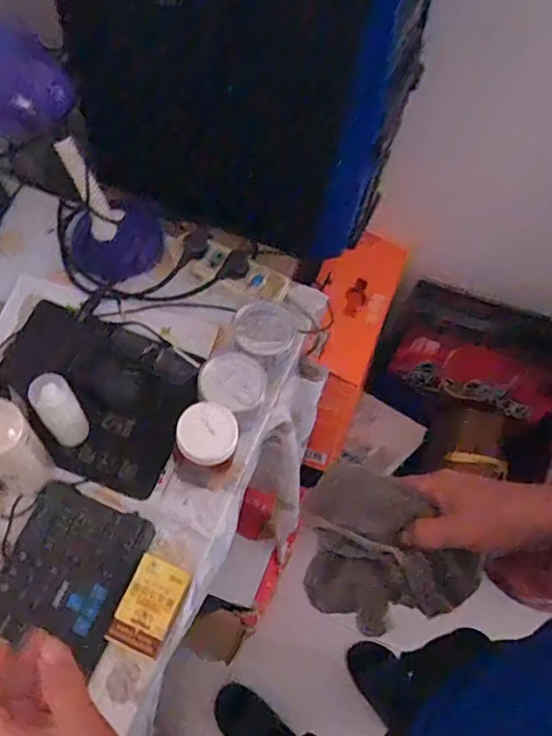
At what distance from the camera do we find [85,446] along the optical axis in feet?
2.251

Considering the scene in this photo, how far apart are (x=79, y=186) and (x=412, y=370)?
0.890 metres

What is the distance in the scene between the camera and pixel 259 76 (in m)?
0.822

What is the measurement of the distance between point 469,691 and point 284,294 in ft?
1.861

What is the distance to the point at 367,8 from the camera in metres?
0.680

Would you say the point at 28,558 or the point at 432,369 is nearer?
the point at 28,558

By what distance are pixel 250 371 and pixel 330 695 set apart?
104.0 centimetres

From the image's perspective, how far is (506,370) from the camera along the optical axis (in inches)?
51.81

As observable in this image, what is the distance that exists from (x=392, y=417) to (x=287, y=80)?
2.481 feet

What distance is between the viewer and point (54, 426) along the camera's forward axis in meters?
0.630

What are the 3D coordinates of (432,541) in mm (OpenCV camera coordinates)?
(127, 148, 485)

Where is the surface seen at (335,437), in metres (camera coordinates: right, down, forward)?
(0.119, 0.159, 1.252)

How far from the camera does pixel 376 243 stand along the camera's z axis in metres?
1.221

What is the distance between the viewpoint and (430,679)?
738 millimetres

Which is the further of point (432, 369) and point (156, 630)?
point (432, 369)

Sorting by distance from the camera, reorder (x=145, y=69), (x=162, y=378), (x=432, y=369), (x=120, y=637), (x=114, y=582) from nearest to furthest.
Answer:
1. (x=120, y=637)
2. (x=114, y=582)
3. (x=162, y=378)
4. (x=145, y=69)
5. (x=432, y=369)

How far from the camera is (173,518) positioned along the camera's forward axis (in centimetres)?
65.8

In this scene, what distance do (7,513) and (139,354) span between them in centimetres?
25.8

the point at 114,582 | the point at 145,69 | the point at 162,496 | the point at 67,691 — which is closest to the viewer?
the point at 67,691

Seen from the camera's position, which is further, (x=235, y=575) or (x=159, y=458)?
(x=235, y=575)

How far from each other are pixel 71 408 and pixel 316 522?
30.3cm

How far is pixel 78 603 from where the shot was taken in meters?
0.583

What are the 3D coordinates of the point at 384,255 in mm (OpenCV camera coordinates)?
(206, -213, 1240)
